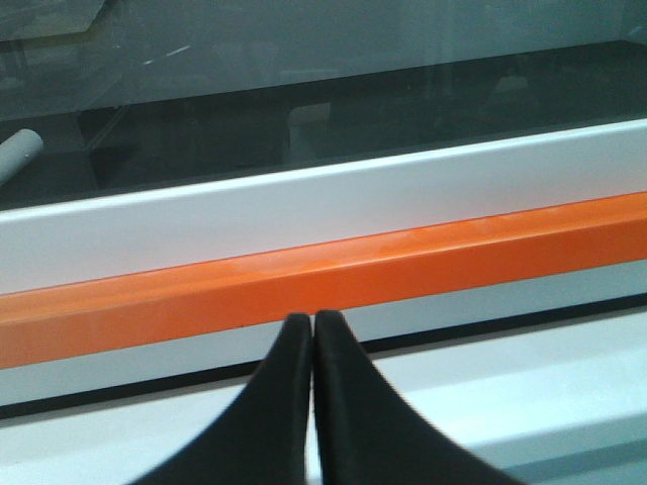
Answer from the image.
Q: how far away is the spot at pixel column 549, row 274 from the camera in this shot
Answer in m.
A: 0.238 m
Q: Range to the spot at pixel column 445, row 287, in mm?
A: 230 mm
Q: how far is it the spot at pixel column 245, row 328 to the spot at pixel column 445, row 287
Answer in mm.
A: 97 mm
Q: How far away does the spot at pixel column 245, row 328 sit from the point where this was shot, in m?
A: 0.244 m
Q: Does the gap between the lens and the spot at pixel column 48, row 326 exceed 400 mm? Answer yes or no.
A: no
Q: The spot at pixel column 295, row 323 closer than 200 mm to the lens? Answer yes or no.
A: yes
